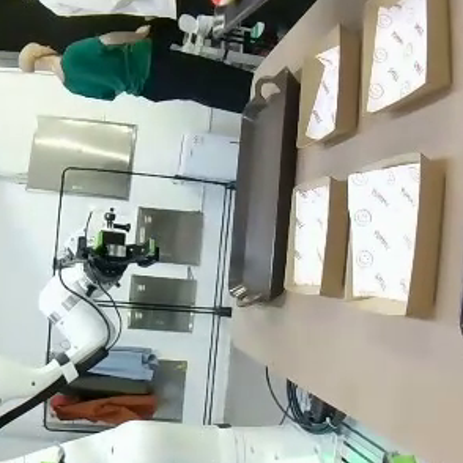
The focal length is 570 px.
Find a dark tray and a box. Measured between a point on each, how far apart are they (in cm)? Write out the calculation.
Dark tray: pixel (259, 167), depth ≈ 102.3 cm
Box: pixel (405, 25), depth ≈ 50.5 cm
Difference across the image ≈ 11.6 cm
Depth difference = 102.3 − 50.5 = 51.8 cm
Distance = √(difference across the image² + depth difference²) = √(11.6² + 51.8²) = 53.1 cm
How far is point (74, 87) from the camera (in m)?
2.717
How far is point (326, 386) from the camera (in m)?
0.686
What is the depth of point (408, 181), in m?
0.488
